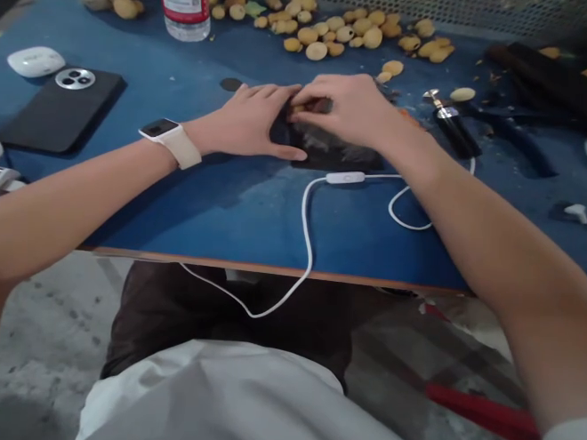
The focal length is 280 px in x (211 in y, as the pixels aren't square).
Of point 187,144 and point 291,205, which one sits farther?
point 291,205

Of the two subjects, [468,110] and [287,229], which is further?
[468,110]

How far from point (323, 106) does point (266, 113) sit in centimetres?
9.7

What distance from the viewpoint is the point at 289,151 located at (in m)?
0.314

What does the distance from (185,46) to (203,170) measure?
27.6cm

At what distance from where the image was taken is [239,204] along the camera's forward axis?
0.296 m

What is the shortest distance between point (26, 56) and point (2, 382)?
1.268 m

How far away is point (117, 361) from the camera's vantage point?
444mm

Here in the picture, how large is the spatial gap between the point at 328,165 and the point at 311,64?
0.755 ft

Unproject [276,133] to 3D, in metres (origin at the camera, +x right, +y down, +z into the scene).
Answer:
(-0.022, -0.146, 0.337)

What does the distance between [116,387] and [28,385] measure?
82.6 centimetres

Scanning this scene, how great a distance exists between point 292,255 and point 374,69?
40.6cm

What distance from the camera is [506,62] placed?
456 mm

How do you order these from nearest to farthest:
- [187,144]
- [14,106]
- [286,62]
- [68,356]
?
1. [187,144]
2. [14,106]
3. [286,62]
4. [68,356]

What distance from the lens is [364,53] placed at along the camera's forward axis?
423 millimetres

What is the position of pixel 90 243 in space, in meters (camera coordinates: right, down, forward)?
(-0.199, 0.031, 0.251)

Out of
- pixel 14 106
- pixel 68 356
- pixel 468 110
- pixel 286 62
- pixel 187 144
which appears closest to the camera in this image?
pixel 187 144

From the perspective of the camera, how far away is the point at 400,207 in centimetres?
34.6

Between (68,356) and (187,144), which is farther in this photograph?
(68,356)

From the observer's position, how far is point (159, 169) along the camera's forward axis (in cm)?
23.8

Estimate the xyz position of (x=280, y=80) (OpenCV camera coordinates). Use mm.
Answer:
(-18, -265, 367)

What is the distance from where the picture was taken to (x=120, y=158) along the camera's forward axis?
0.218 meters

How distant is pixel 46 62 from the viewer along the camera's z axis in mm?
268
